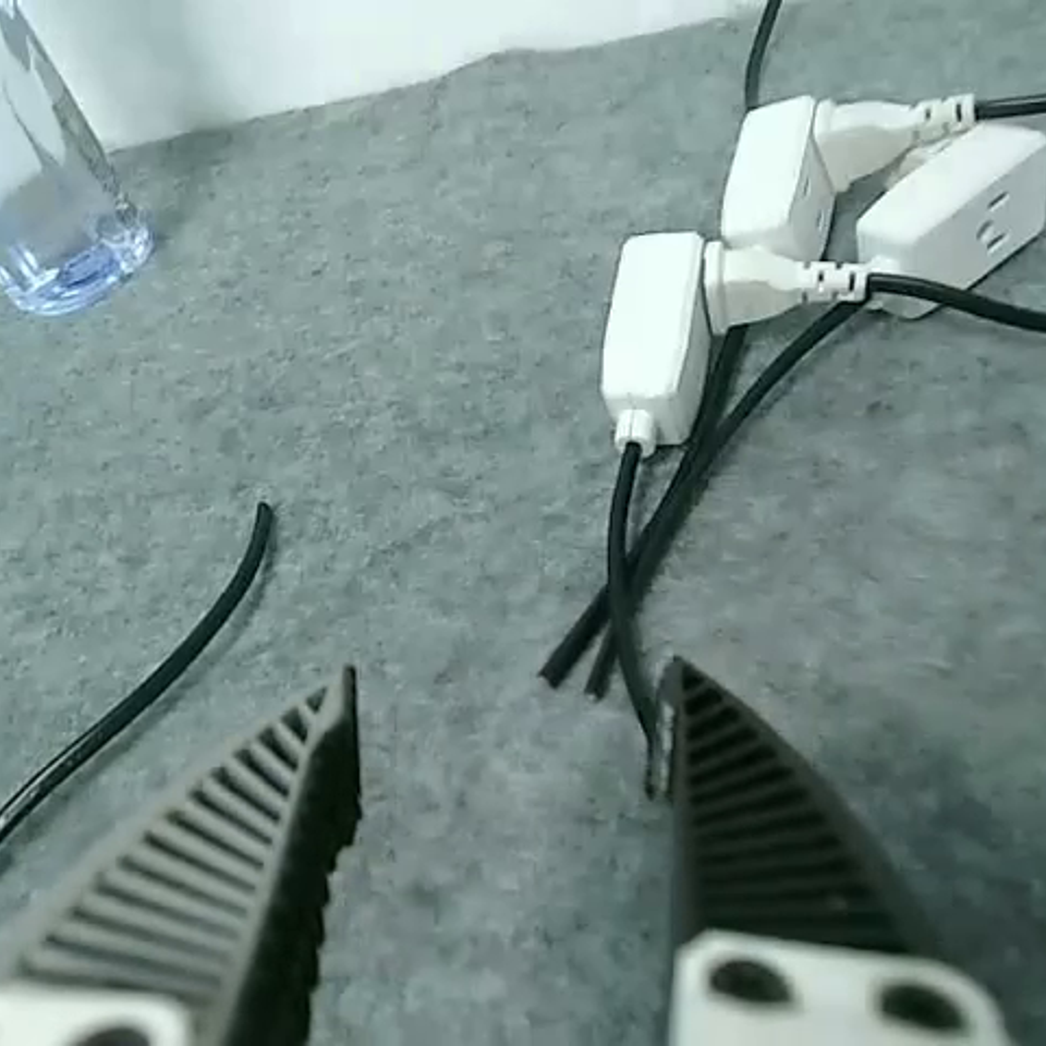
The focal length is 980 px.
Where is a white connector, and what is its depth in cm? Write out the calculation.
Position in the image: (970, 205)
Edge pixels: (926, 162), (1002, 263)
Apparent size = sqrt((1002 - 926)**2 + (263 - 162)**2) = 126 px
Actual size ~ 3.4 cm
Depth = focal length * actual size / apparent size = 980 * 3.4 / 126 = 26.4 cm
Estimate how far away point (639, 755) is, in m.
0.203
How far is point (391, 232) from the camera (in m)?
0.353
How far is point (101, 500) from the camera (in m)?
0.301
